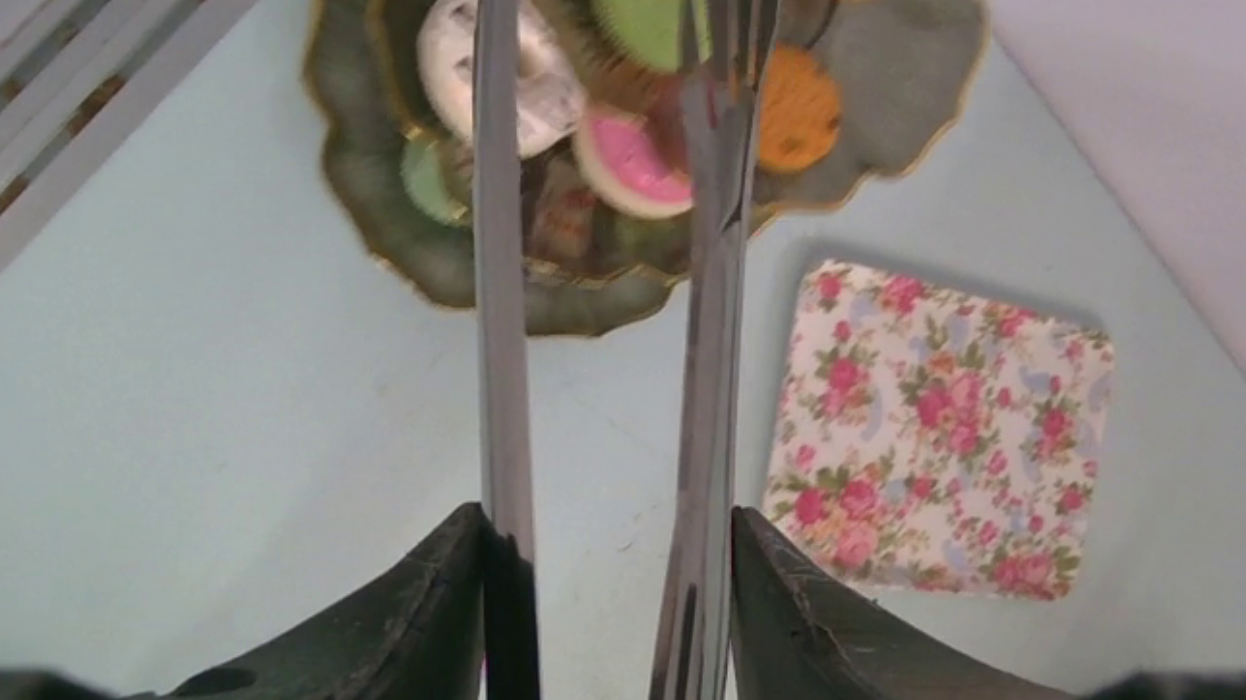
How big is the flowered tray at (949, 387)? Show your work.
Real span ≈ 21.5 cm
Edge pixels: (910, 586), (965, 295)
Span in pixels = √((965 - 910)² + (586 - 295)²) = 296 px
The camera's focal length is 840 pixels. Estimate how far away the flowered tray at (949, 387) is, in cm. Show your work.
Distance from the camera = focal length · real span / span in pixels = 840 · 21.5 / 296 = 61.0 cm
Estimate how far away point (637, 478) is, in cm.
52.3
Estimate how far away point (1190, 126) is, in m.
0.567
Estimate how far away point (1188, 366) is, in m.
0.705
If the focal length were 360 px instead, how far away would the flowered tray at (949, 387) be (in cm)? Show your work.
Distance from the camera = focal length · real span / span in pixels = 360 · 21.5 / 296 = 26.1 cm
